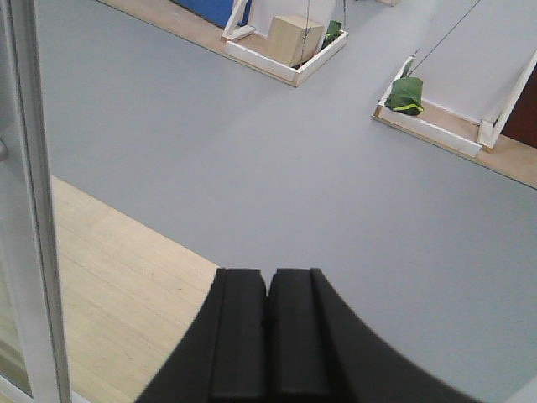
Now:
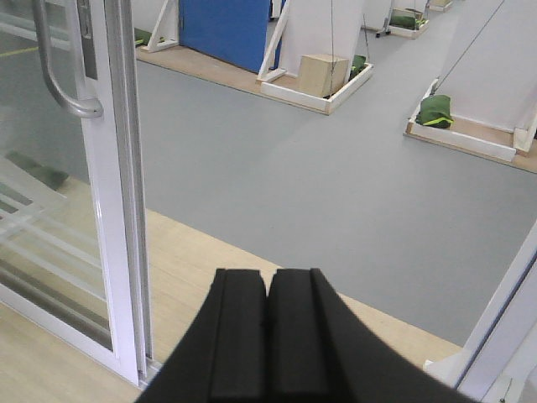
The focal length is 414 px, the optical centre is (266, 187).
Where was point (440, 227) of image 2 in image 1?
[398, 229]
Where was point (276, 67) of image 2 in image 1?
[245, 23]
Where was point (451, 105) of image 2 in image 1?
[423, 90]
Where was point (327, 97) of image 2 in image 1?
[296, 67]
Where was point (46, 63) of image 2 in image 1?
out of view
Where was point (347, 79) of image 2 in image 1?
[320, 47]
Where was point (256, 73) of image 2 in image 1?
[222, 28]
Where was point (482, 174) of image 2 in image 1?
[446, 170]
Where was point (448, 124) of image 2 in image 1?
[418, 112]
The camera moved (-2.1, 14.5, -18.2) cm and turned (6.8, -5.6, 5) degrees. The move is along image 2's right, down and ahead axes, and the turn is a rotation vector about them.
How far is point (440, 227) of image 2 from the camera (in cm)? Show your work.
In image 1: (398, 229)
Lens distortion: small
With the camera's turn undone = (398, 229) rotated by (-6.8, 5.6, -5) degrees = (453, 268)
Shift in y = 268 - 227 = 41 px
Pixels from centre = 268 - 187 = 81 px
Depth = (focal length · move down - pixels from centre · move ahead) / shift = (414 · 14.5 - 81 · (-18.2)) / 41 = (6003 - (-1474.2)) / 41 = 7477.2 / 41 = 182.4 cm
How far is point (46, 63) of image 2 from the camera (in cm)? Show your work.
In image 1: out of view, so can't triangulate
Depth by eye ≈ 59.2 cm
